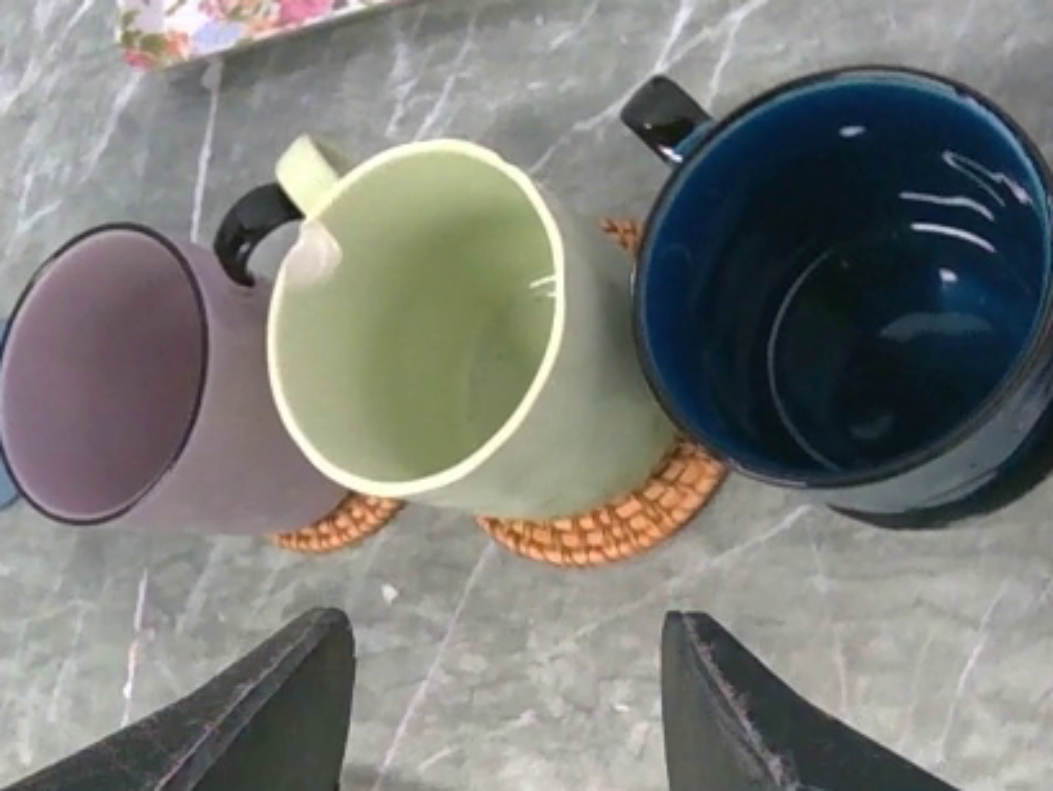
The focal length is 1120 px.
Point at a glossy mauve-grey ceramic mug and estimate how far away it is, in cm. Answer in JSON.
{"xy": [160, 480], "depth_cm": 30.3}
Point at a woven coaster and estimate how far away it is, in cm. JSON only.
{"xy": [333, 532], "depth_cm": 38.6}
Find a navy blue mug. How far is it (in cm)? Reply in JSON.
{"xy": [866, 354], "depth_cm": 30.5}
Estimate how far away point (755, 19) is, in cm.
34.0
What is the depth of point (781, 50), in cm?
33.4
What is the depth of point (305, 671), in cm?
12.1
